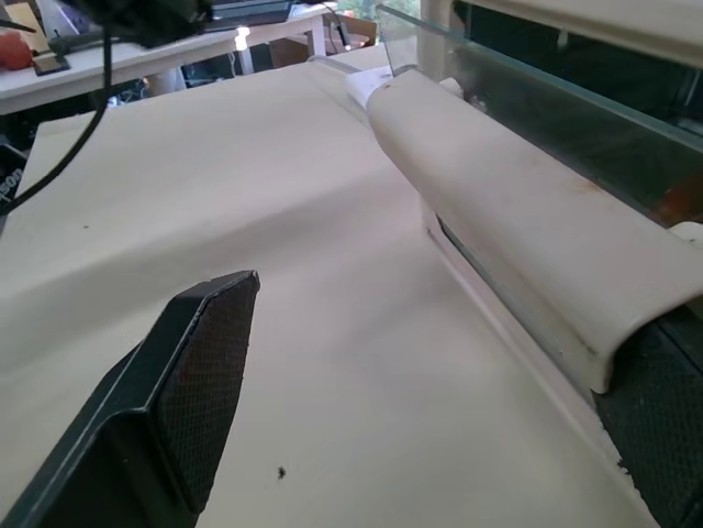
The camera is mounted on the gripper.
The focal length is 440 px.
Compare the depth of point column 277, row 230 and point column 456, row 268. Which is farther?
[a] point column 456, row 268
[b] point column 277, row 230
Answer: b
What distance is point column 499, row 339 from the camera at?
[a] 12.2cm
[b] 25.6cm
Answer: b
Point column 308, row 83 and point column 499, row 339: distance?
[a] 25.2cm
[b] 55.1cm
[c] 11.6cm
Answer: b
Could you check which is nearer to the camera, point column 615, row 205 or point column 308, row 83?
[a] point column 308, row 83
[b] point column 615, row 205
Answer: b
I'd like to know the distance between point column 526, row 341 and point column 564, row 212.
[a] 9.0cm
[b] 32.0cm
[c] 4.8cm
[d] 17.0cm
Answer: d
